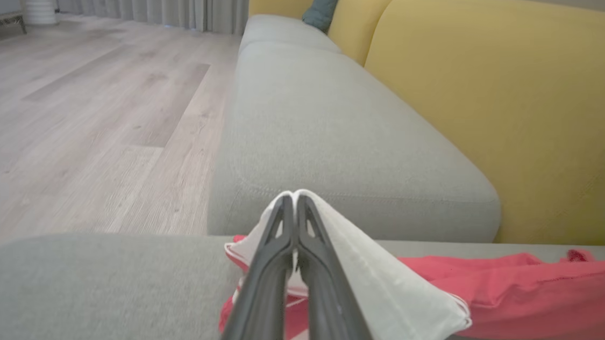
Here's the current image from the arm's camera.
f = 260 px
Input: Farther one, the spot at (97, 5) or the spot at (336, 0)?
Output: spot at (97, 5)
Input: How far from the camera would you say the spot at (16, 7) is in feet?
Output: 5.9
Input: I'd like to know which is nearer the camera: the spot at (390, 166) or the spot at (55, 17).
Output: spot at (390, 166)
